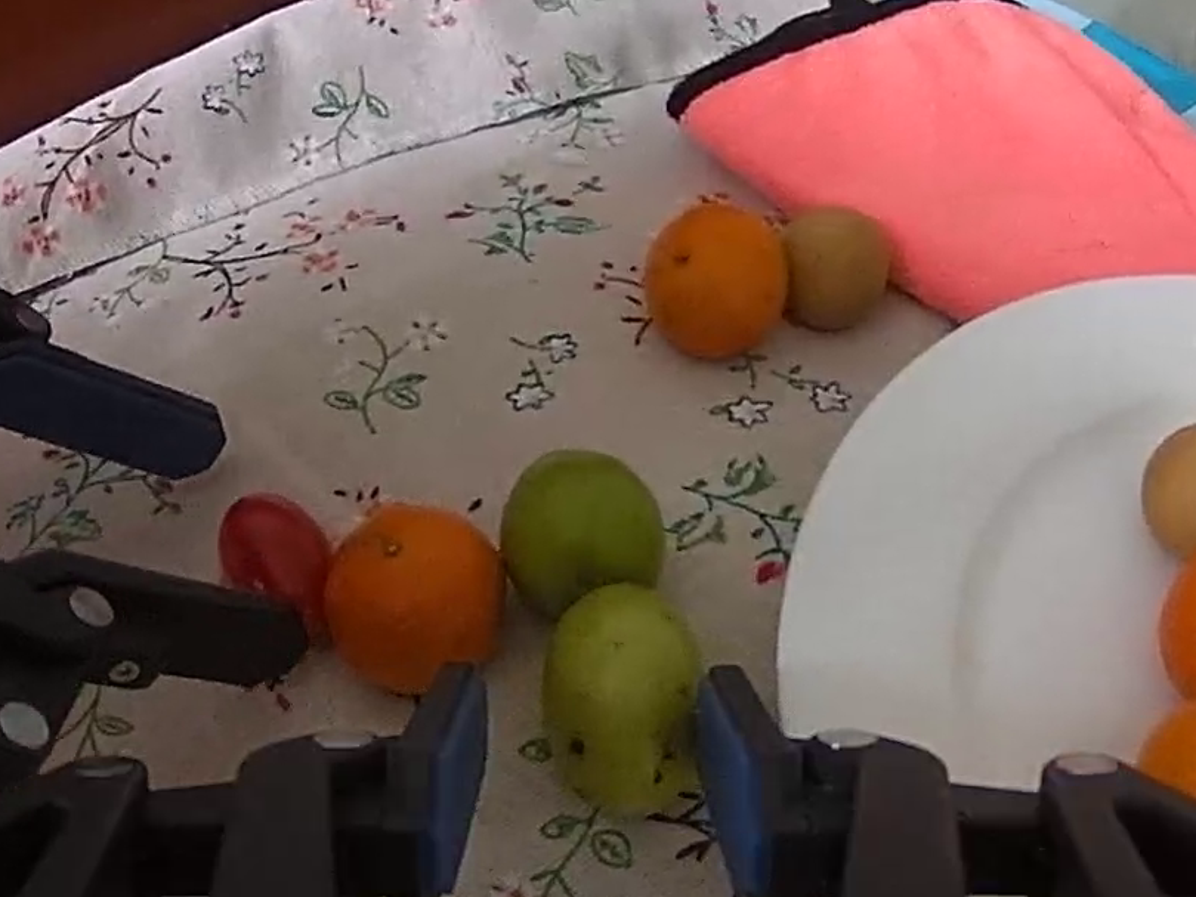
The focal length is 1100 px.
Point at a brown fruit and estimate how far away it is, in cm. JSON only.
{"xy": [837, 254], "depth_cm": 24.1}
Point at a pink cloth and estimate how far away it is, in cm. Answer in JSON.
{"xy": [1010, 155], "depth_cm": 25.3}
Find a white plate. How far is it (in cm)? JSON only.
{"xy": [977, 582], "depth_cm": 19.0}
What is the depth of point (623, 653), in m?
0.143
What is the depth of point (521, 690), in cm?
19.3
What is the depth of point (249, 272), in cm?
28.6
